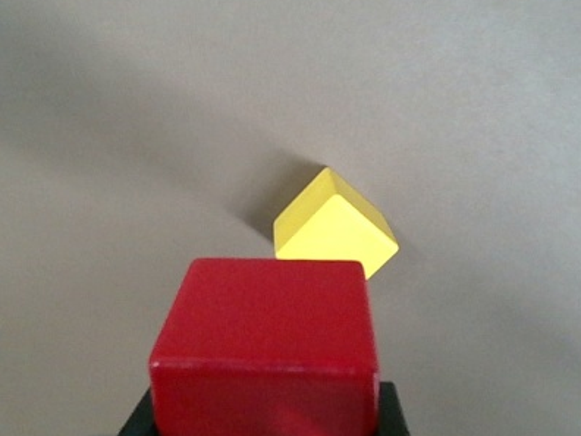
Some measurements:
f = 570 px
camera depth of point column 455, row 6 - 0.302 m
depth offset point column 53, row 37 relative to the small crimson red cube located at column 263, row 389 - 0.186 m
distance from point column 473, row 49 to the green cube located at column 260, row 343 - Not in this picture
farther from viewpoint point column 307, row 119 vs point column 25, row 339 - Point column 25, row 339
